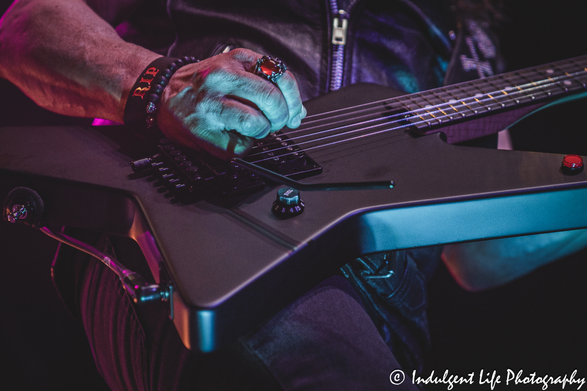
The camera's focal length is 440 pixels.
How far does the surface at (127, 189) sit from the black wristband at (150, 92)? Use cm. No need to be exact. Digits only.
9
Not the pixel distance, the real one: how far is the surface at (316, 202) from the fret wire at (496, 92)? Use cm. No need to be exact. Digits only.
24
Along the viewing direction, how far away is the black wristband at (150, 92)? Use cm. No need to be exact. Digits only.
35
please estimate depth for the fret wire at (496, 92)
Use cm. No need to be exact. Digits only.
42
